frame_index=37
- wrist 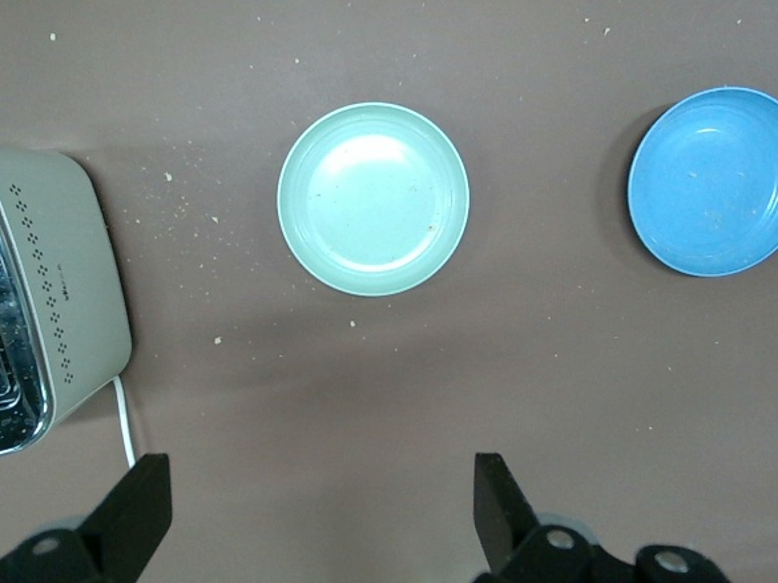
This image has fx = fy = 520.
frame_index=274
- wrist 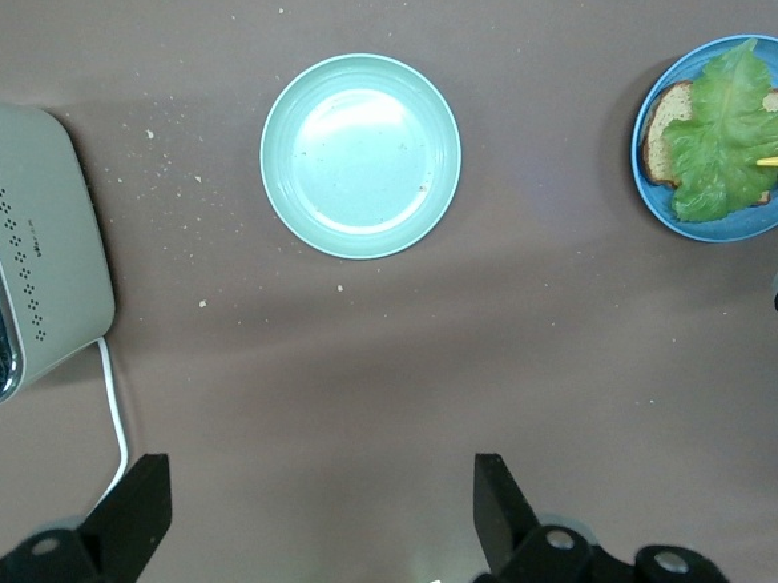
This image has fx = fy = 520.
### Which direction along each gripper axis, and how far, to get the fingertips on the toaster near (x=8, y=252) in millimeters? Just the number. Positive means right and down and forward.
[-257, -55, 233]

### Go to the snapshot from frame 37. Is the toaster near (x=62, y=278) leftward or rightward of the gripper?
left

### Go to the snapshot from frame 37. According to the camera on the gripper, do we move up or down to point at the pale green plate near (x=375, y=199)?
up

